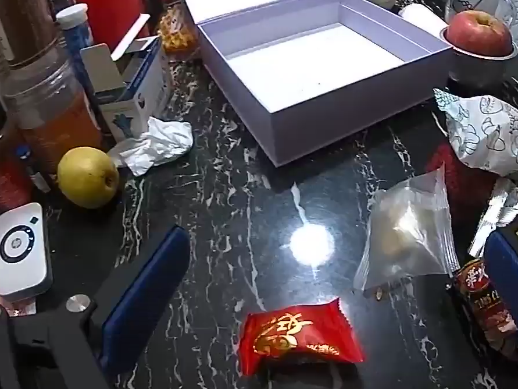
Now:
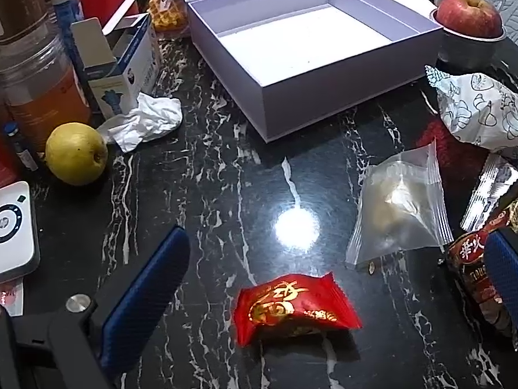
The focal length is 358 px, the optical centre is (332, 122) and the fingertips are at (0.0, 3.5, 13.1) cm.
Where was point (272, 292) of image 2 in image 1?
[277, 324]
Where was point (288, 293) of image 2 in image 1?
[292, 326]
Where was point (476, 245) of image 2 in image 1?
[481, 274]
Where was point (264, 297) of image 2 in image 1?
[268, 329]
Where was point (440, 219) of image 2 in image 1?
[447, 247]
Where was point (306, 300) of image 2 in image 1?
[310, 333]
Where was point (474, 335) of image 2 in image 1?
[480, 359]
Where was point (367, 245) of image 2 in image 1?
[375, 271]
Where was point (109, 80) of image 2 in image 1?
[119, 105]
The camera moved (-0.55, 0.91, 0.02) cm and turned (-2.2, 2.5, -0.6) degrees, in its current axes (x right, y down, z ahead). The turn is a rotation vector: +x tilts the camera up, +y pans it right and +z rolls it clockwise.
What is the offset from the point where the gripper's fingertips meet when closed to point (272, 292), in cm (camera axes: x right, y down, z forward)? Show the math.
Match in image 1: (277, 324)
Lens distortion: too large to triangulate
Estimated depth ≈ 17.8 cm
Right of the camera ≈ -3.2 cm
Down from the camera ≈ 9.2 cm
Offset = (right, down, depth) - fingertips = (-3.2, 9.2, 17.8) - (0.0, 3.5, 13.1) = (-3.2, 5.7, 4.7) cm
Would the fingertips close on that exact spot? no
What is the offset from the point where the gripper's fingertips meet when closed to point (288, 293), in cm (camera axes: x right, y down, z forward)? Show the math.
Match in image 1: (292, 326)
Lens distortion: too large to triangulate
Estimated depth ≈ 17.7 cm
Right of the camera ≈ -2.4 cm
Down from the camera ≈ 9.2 cm
Offset = (right, down, depth) - fingertips = (-2.4, 9.2, 17.7) - (0.0, 3.5, 13.1) = (-2.4, 5.7, 4.6) cm
Would the fingertips close on that exact spot? no
